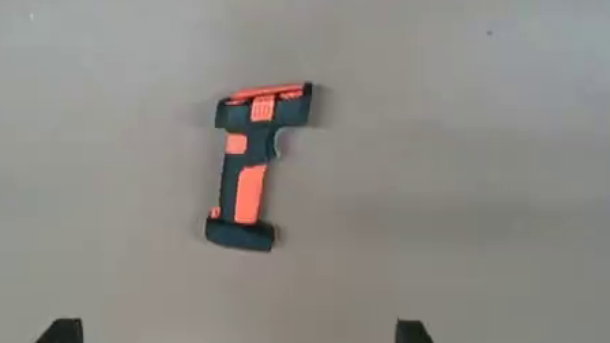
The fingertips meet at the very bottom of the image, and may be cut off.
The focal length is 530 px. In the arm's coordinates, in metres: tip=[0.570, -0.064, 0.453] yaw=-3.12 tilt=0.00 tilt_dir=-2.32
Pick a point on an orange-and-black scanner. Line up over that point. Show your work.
Orange-and-black scanner: pixel (251, 116)
Where the gripper would land: (269, 154)
Error right in the picture: about -0.019 m
Error up in the picture: about 0.042 m
Picture right, in the arm's axes = (cos(yaw), sin(yaw)) = (cos(-3.12), sin(-3.12)) = (-1.000, -0.022)
Picture up, in the arm's axes = (-sin(yaw), cos(yaw)) = (0.022, -1.000)
Move = error right * picture right + error up * picture up = -0.019 * (-1.000, -0.022) + 0.042 * (0.022, -1.000) = (0.020, -0.042) m
Target = tip + move = (0.570, -0.064) + (0.020, -0.042) = (0.590, -0.106) m
Length of the move = sqrt(0.020^2 + (-0.042)^2) = 0.047 m
Lined up to begin with (within 0.02 m)? 0.047 >= 0.02, so no
